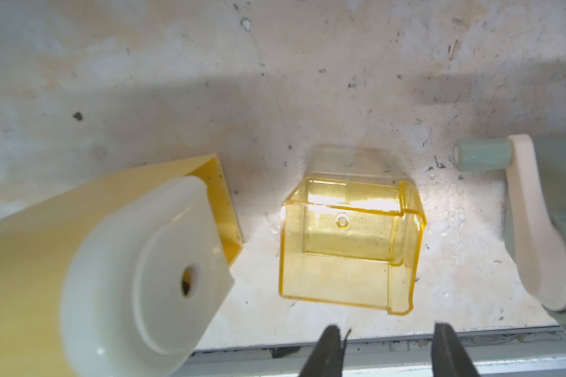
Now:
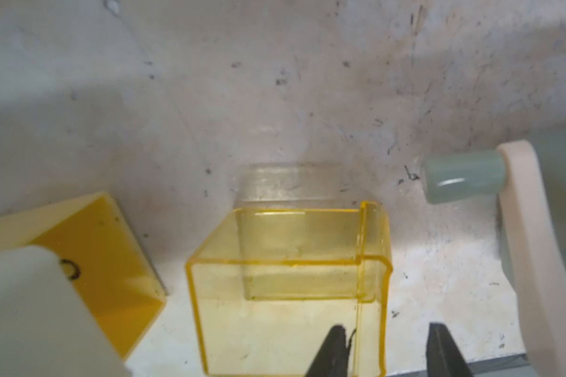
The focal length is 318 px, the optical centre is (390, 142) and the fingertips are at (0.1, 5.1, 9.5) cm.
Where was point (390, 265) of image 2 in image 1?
[424, 220]
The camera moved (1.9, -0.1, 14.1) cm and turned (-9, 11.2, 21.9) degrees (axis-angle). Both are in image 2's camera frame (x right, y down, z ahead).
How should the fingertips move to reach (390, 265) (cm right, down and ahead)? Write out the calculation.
In image 1: (424, 220)
Lens distortion: small, but non-square pixels can throw off triangulation
Depth: about 12.0 cm
Right of the camera: about 0.0 cm
Down from the camera: about 4.3 cm
From the fingertips = (right, down, depth) - fingertips = (0.0, 4.3, 12.0) - (0.1, 5.1, 9.5) = (-0.1, -0.8, 2.5) cm
Between the fingers? no
